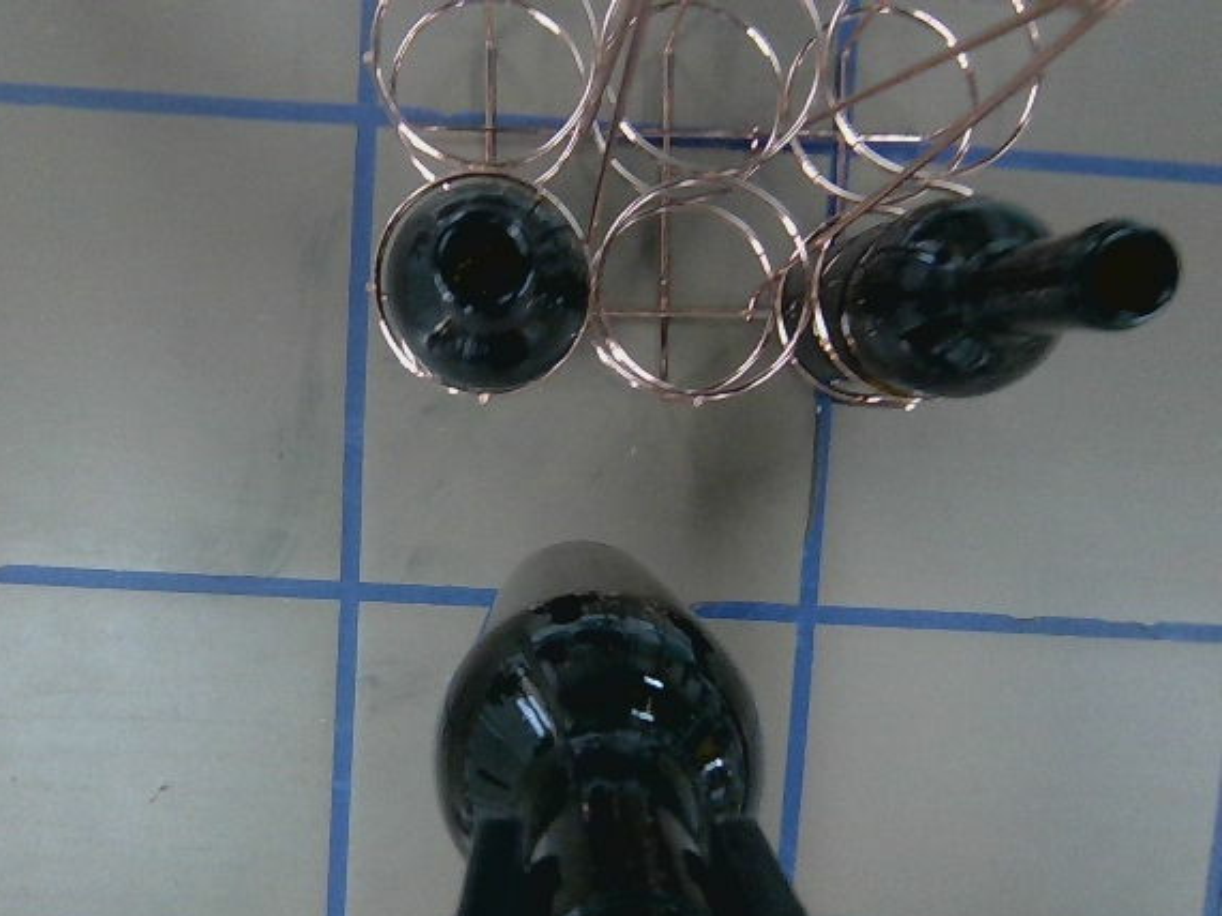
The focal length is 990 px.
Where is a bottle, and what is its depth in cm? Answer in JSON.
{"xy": [944, 300], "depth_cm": 33.3}
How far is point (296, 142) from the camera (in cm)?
48.7
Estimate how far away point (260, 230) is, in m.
0.491
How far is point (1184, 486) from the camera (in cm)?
51.8
